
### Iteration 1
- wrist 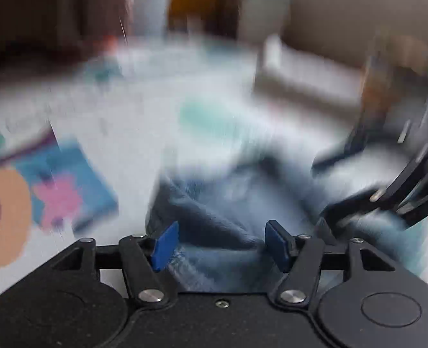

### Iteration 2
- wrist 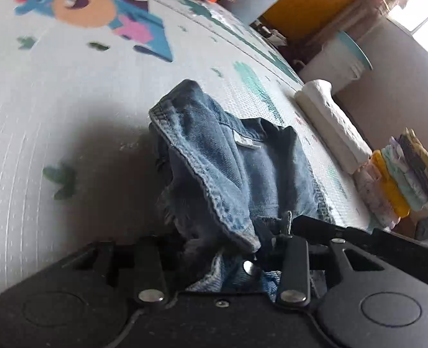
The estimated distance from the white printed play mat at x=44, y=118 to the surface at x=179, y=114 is 10.0 cm.
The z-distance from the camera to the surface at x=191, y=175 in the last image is 10.7 cm.
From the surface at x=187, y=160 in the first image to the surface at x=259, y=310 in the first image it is 27.3 cm.
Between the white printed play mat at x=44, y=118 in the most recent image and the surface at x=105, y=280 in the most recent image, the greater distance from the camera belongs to the white printed play mat at x=44, y=118 in the most recent image.
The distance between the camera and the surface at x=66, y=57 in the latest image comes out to 17.6 cm.
